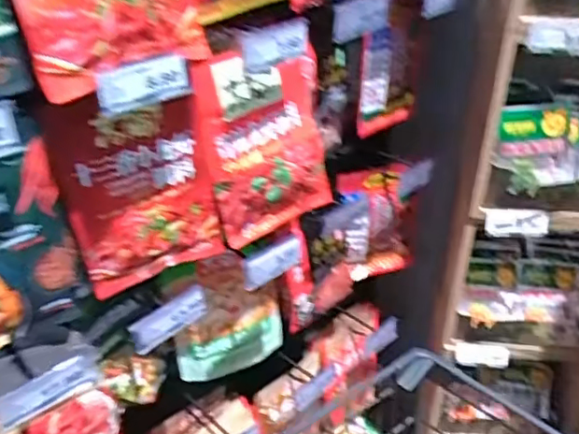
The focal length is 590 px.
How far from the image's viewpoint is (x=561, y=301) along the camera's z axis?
1057 millimetres

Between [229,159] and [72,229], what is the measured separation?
20.3 cm

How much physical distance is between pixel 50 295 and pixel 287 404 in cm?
61.6

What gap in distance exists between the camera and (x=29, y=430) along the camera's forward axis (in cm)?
77.0

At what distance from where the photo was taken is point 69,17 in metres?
0.511

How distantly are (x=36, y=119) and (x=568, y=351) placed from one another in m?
0.943

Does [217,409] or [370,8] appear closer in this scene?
[370,8]

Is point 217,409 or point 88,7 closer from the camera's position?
point 88,7

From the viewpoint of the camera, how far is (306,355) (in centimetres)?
117.5

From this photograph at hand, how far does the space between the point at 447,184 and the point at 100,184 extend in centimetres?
77.4

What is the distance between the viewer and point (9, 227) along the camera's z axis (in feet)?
1.897

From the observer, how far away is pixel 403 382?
2.811 feet

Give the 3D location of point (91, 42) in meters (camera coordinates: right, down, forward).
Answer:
(-0.179, -0.157, 0.532)

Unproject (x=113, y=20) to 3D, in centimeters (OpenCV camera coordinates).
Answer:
(-16.0, -17.9, 53.7)

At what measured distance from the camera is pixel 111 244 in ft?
2.287

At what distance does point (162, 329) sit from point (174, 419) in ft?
1.277

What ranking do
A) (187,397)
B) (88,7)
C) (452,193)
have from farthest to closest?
1. (452,193)
2. (187,397)
3. (88,7)

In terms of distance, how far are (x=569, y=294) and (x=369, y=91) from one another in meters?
0.518

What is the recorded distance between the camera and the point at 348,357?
1210mm

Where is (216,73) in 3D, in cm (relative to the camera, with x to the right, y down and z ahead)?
(-8.5, -16.5, 68.0)

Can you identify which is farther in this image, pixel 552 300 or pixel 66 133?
pixel 552 300

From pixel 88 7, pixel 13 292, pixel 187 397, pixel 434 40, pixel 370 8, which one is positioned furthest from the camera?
pixel 187 397

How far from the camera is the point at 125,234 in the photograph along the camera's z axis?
69.6 cm
